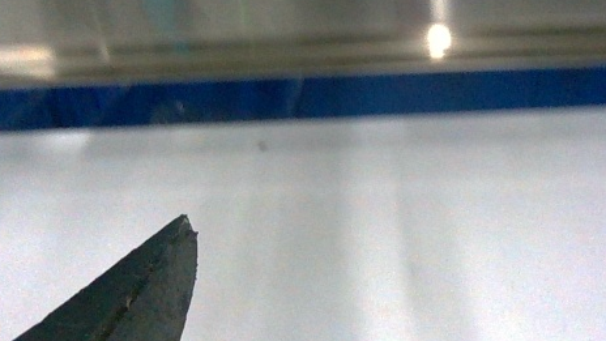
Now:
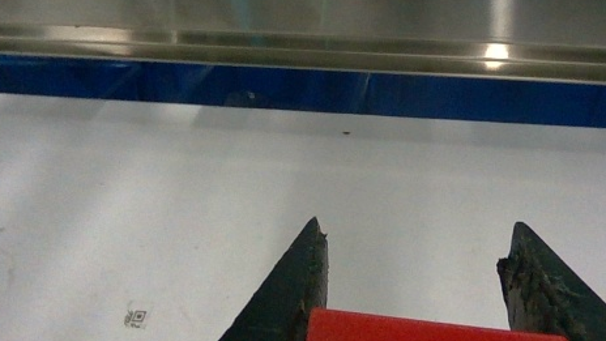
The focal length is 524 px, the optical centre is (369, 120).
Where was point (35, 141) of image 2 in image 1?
out of view
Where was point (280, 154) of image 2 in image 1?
[188, 179]
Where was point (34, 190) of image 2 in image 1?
out of view
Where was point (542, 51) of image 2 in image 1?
[472, 33]
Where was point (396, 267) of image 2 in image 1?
[328, 301]
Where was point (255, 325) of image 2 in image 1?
on the gripper
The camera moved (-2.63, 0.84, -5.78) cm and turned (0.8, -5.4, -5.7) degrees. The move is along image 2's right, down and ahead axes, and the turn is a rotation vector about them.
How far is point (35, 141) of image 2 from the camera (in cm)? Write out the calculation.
In image 1: out of view, so can't triangulate
Depth ≈ 50.7 cm
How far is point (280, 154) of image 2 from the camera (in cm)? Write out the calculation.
In image 1: (188, 179)
Lens distortion: small
Corrected for the turn = (188, 179) rotated by (-0.8, 5.4, 5.7) degrees = (236, 169)
Disparity in x = 236 − 280 = -44 px
Pixels from centre = 236 − 369 = -133 px
Depth = (focal length × move right − pixels from centre × move ahead) / disparity = (524 × (-2.63) − (-133) × (-5.78)) / (-44) = (-1378.12 − 768.74) / (-44) = -2146.86 / (-44) = 48.8 cm
